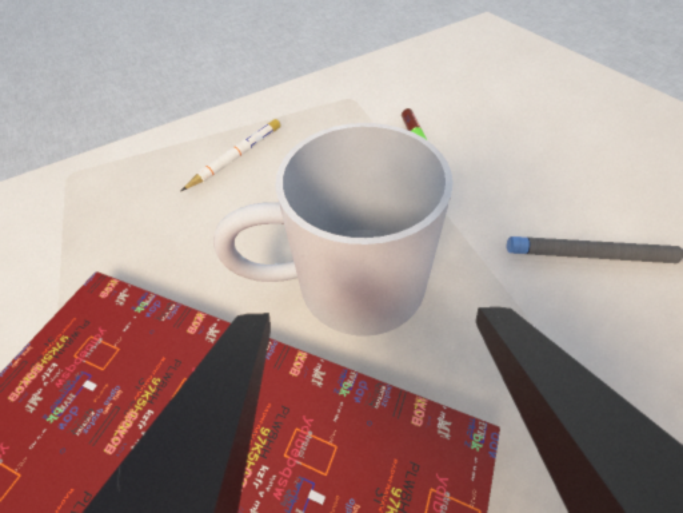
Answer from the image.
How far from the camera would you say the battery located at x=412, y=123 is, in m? Somewhere near 0.304 metres.
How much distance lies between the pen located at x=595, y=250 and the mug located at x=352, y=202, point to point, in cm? roughly 14.8 centimetres
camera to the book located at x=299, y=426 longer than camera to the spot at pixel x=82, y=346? No
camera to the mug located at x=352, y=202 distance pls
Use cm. It's about 22.7 centimetres away.
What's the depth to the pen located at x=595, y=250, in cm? 22.4 centimetres, roughly.
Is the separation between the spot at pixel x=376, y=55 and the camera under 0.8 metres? Yes
